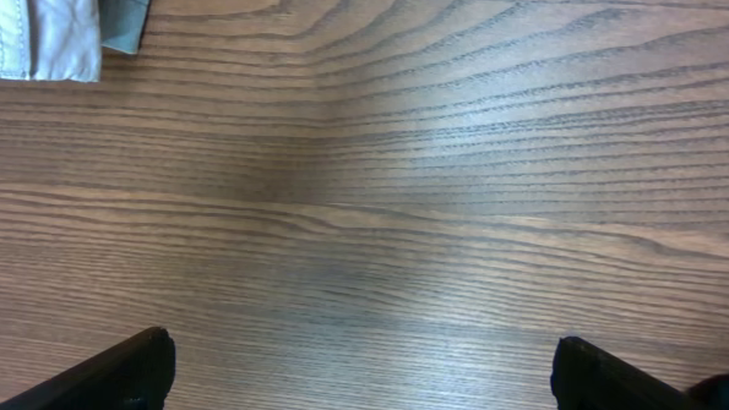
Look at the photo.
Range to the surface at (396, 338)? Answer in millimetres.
roughly 259 mm

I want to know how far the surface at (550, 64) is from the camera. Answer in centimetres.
roughly 22.0 cm

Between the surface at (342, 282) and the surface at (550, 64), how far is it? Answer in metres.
roughly 0.177 m

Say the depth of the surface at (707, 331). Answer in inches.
roughly 9.6 in

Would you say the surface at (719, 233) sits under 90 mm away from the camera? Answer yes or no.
no

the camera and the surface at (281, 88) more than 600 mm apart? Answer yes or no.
no

